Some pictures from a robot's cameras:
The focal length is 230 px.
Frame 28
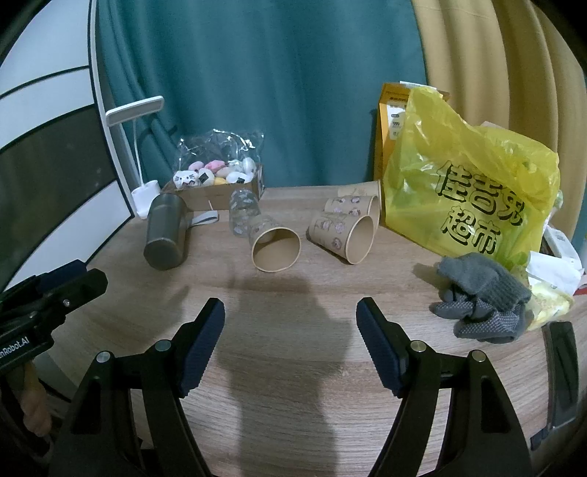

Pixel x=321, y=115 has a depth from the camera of 446 millimetres.
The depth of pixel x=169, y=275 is 341 millimetres.
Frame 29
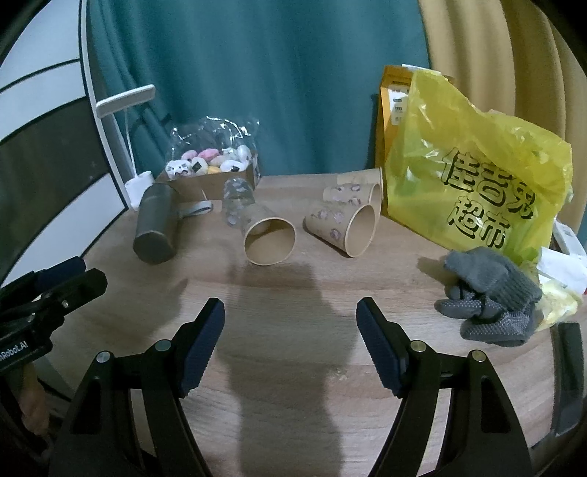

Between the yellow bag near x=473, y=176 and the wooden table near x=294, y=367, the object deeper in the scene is the yellow bag.
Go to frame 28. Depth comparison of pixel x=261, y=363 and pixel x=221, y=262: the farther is pixel x=221, y=262.
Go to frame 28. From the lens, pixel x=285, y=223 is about 430 millimetres away.
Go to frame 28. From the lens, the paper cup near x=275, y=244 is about 366 millimetres away.
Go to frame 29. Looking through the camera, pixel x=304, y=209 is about 408 millimetres away.
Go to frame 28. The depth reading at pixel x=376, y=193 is 373 millimetres.
